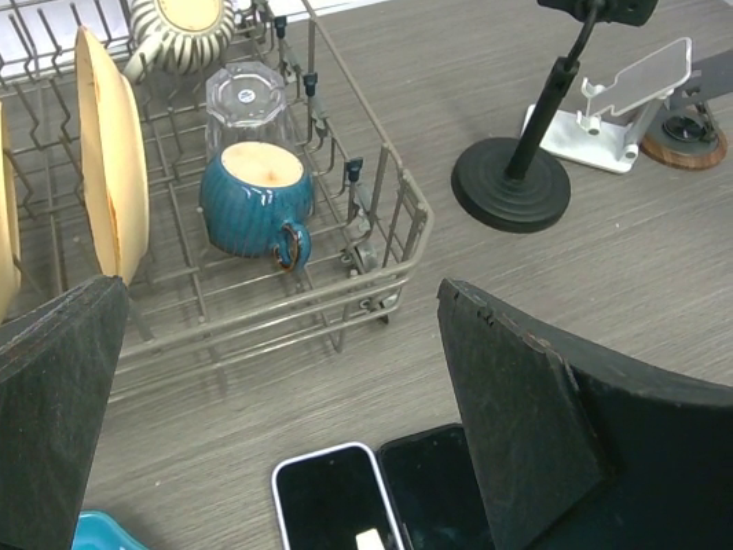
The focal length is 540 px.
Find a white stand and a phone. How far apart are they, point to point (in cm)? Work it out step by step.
White stand: pixel (578, 136), depth ≈ 55.8 cm
Phone: pixel (330, 495), depth ≈ 36.7 cm
Offset across the image ≈ 38.7 cm
Depth offset = 55.8 - 36.7 = 19.1 cm
Straight-line distance = sqrt(offset across the image^2 + depth offset^2) = sqrt(38.7^2 + 19.1^2) = 43.2 cm
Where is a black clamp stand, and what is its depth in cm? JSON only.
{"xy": [508, 182], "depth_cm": 51.3}
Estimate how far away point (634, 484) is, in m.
0.067
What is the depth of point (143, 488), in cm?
38.1
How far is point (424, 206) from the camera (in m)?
0.325
